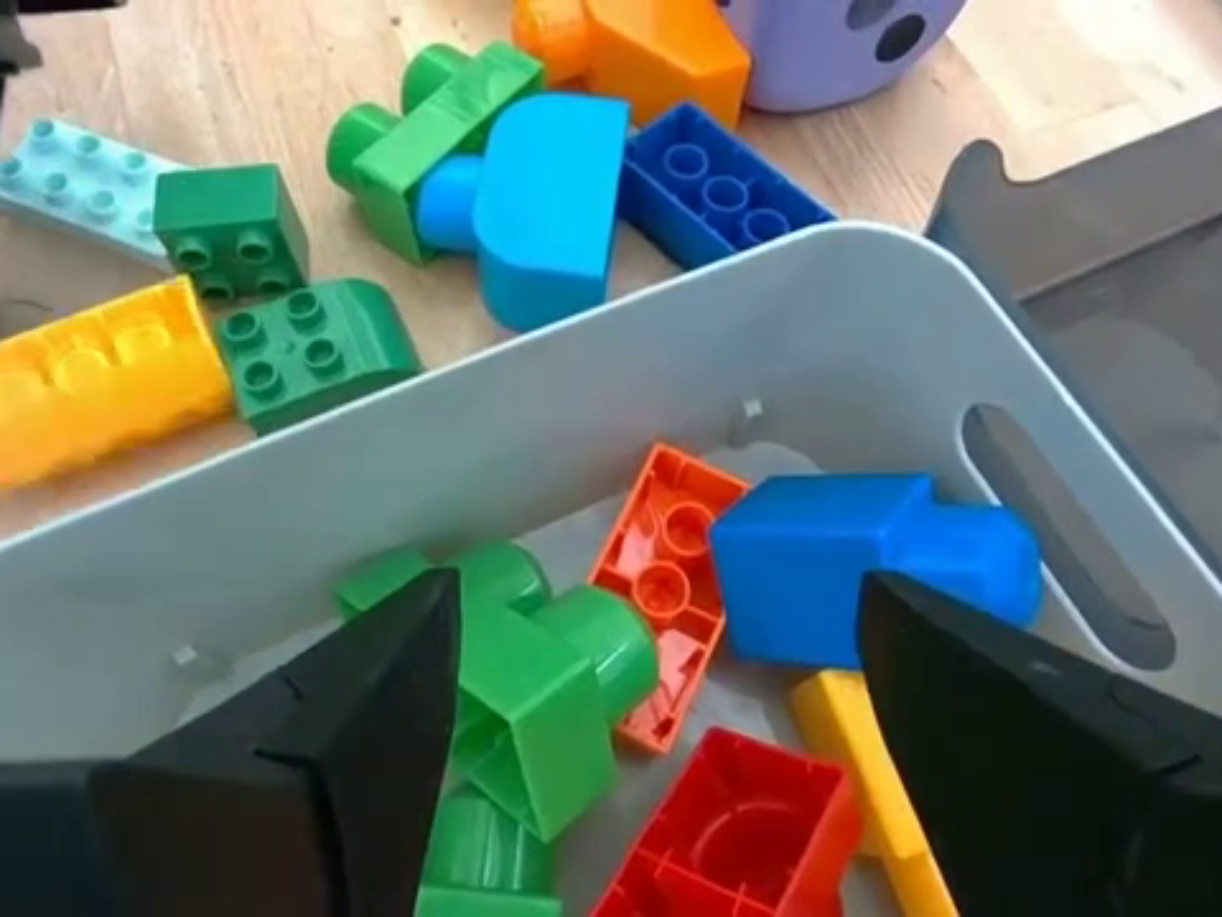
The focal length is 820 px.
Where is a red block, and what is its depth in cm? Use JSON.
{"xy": [653, 569], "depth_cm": 18.3}
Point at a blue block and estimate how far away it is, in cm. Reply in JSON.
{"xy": [818, 531], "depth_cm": 15.9}
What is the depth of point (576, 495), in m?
0.21
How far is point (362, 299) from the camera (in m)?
0.22
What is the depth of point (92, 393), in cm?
20.5
